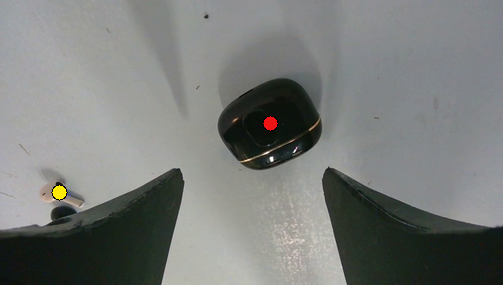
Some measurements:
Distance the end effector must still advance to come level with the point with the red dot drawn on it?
1.1 cm

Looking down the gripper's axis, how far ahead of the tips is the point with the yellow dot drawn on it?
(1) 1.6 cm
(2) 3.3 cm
1

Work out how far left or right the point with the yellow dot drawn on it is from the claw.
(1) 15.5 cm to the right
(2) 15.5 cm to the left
2

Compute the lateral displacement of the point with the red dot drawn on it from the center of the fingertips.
0.9 cm to the right

